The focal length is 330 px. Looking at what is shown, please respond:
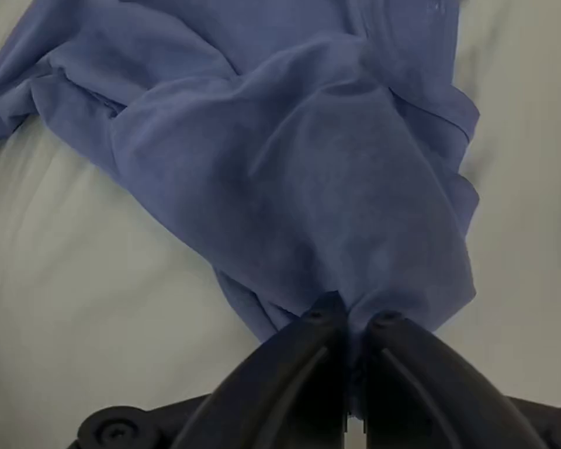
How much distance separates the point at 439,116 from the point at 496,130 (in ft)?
0.11

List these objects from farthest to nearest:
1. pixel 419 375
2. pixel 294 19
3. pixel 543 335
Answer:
1. pixel 294 19
2. pixel 543 335
3. pixel 419 375

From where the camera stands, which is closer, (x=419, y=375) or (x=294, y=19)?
(x=419, y=375)

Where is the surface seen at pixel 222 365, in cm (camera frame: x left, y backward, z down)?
(2.9, -14.8, 6.5)

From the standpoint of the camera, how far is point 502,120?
0.13m

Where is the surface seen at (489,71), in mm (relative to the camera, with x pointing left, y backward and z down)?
(-112, -141, -81)

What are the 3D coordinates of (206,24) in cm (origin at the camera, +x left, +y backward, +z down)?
(5.0, -17.4, -11.6)

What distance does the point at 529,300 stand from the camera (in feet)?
0.38

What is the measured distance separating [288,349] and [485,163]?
12.2 cm

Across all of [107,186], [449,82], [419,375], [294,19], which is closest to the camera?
[419,375]

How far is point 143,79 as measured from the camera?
0.18 m

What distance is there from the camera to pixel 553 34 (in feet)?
0.43

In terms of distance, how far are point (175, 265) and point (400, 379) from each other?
0.408ft

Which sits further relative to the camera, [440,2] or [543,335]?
[440,2]

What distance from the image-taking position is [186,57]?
0.560ft

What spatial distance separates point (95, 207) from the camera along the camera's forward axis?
190 millimetres

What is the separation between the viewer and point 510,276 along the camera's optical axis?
0.12m

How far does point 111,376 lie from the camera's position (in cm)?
16.2

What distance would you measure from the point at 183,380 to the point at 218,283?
52mm

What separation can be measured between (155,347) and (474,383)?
0.15m

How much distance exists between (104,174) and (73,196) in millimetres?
31

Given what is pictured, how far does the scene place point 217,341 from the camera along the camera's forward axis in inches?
5.95

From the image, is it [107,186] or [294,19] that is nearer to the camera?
[294,19]
